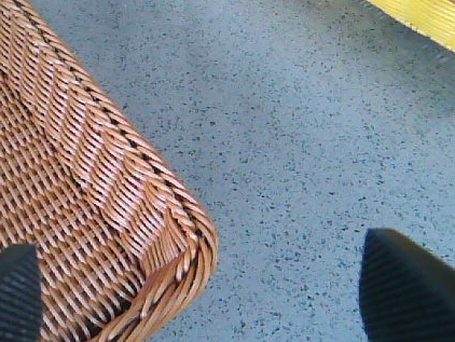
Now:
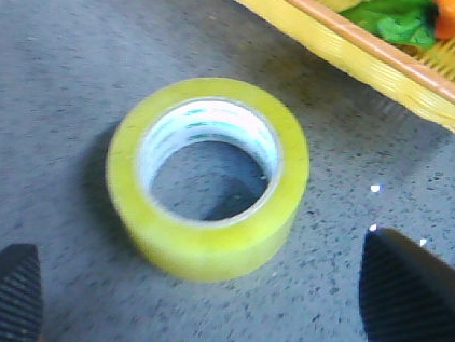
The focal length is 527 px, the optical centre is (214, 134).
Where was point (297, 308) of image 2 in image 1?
[347, 194]
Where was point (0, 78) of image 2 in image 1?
[117, 7]
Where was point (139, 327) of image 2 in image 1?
[214, 191]
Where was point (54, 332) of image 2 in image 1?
hidden
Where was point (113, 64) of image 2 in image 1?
[210, 6]
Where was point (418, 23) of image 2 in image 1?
out of view
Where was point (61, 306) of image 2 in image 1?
hidden
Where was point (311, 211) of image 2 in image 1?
[367, 128]
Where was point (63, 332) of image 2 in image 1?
hidden
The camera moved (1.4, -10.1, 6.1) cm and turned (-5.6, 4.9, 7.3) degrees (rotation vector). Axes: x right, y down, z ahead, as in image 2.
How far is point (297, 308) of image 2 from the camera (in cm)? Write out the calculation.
Match in image 1: (347, 194)
Lens distortion: small
Without the rotation = (347, 194) rotated by (5.6, -4.9, -7.3) degrees = (303, 128)
Shift in y = 128 - 308 = -180 px
Pixels from centre = 128 - 134 = -6 px
Depth = (focal length × move down - pixels from centre × move ahead) / shift = (527 × (-10.1) - (-6) × 6.1) / (-180) = (-5322.7 - (-36.6)) / (-180) = -5286.1 / (-180) = 29.4 cm
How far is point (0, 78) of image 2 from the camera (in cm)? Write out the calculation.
Match in image 1: (117, 7)
Lens distortion: small
Without the rotation = (117, 7) rotated by (5.6, -4.9, -7.3) degrees = (47, -35)
Shift in y = -35 - 78 = -113 px
Pixels from centre = -35 - 134 = -169 px
Depth = (focal length × move down - pixels from centre × move ahead) / shift = (527 × (-10.1) - (-169) × 6.1) / (-113) = (-5322.7 - (-1030.9)) / (-113) = -4291.8 / (-113) = 38.0 cm
